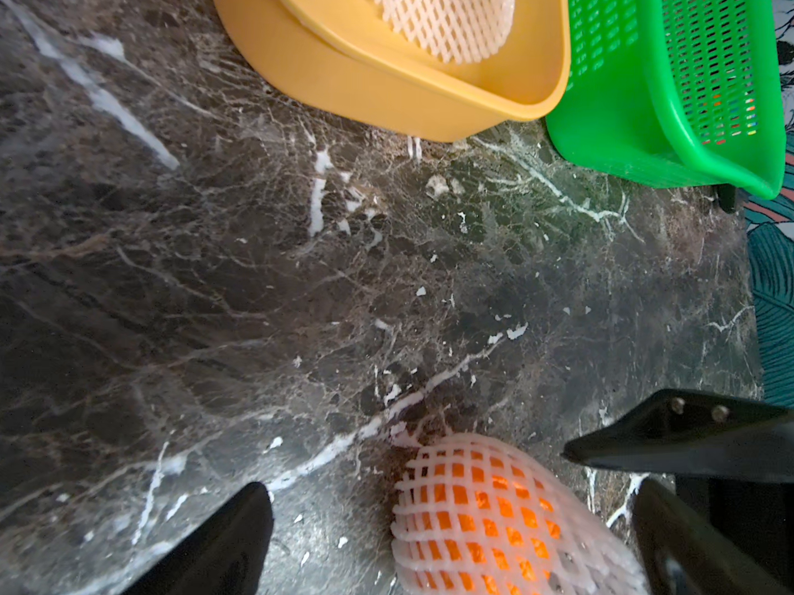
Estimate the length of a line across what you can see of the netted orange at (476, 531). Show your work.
True span ≈ 9.0 cm
Endpoints: (392, 531), (609, 531)
Apparent span = 609 − 392 = 217 px
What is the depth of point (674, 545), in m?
0.079
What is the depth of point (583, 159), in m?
0.284
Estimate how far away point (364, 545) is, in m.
0.173
